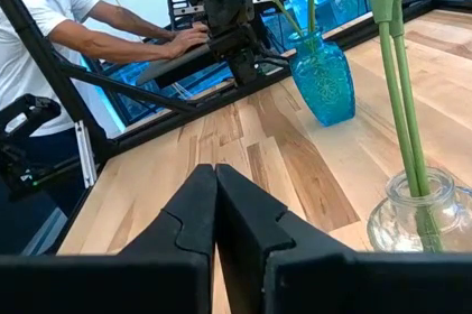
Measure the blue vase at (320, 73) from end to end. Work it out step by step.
Physical size ≈ 12.5 cm
Edge pixels: (307, 33), (337, 122)
Size in the image = sqrt((337 - 307)^2 + (122 - 33)^2) = 94 px
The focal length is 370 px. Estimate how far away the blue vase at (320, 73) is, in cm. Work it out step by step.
Depth = focal length * physical size / size in the image = 370 * 12.5 / 94 = 49.2 cm
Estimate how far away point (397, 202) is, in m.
0.19
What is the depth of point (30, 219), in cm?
275.2
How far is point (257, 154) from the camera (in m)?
0.52
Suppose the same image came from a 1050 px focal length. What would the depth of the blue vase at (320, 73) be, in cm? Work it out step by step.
Depth = focal length * physical size / size in the image = 1050 * 12.5 / 94 = 139.6 cm
